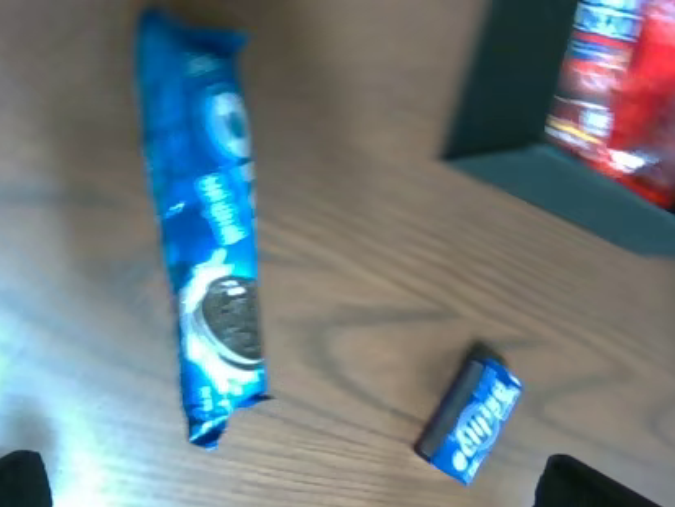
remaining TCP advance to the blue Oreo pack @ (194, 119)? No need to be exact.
Roughly 0.17 m.
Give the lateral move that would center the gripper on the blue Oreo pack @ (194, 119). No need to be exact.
I'd say 0.04 m left.
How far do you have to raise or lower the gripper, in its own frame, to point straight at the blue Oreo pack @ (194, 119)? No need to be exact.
Shift 0.04 m up.
